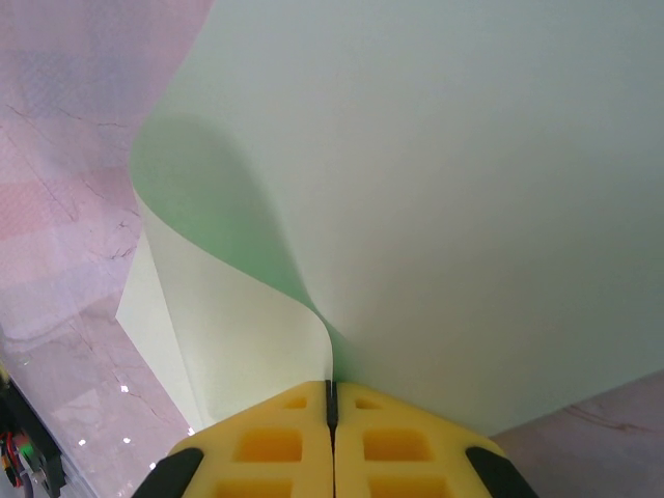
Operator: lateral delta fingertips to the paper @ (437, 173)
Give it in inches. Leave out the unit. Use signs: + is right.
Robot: +0.6
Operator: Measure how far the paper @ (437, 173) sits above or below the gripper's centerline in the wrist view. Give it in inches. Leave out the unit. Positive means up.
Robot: +2.2
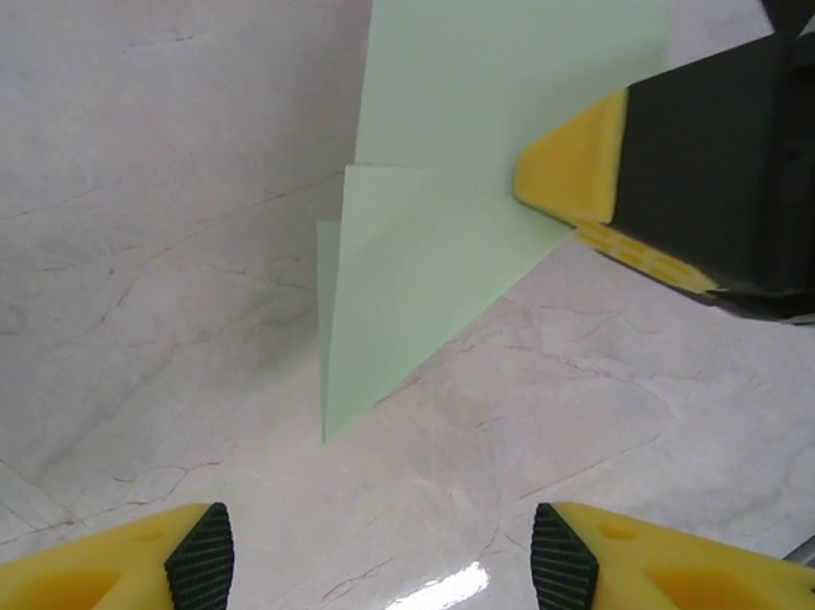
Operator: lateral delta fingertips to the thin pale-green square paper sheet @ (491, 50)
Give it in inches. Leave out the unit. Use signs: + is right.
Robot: +1.4
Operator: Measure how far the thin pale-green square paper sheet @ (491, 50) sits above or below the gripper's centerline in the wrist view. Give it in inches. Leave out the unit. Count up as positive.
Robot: +2.7
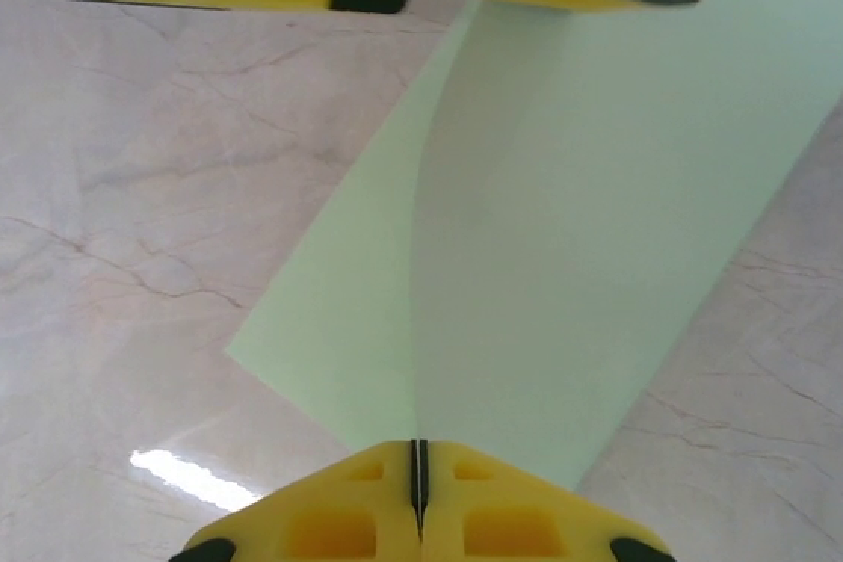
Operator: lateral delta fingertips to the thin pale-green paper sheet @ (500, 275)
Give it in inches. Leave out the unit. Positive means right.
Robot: +0.9
